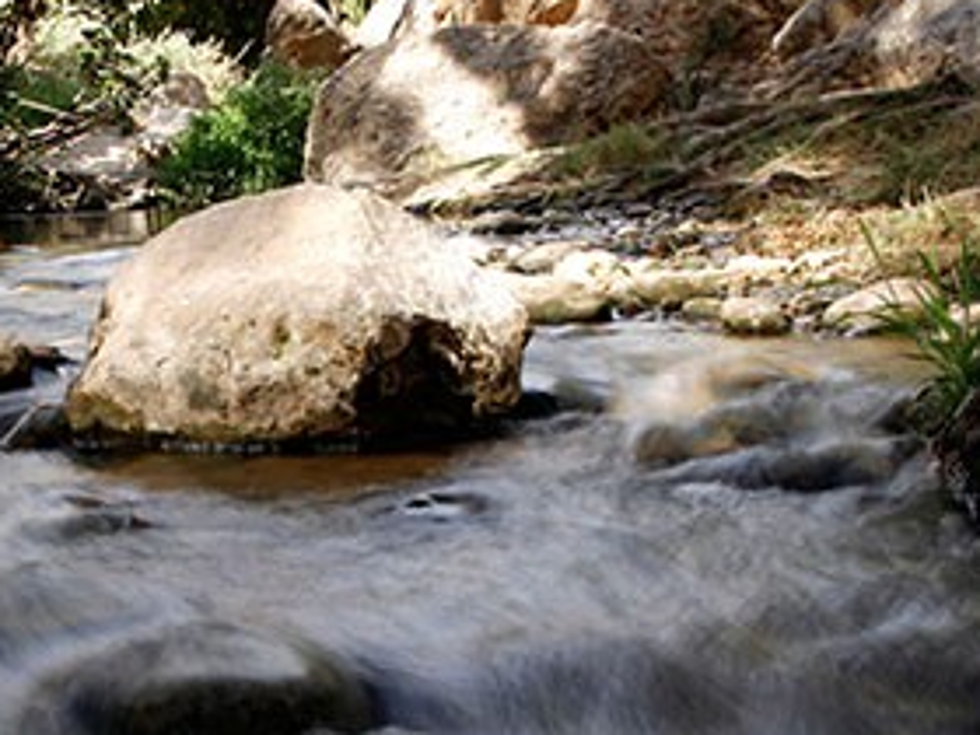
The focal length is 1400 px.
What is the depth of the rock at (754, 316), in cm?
504.7
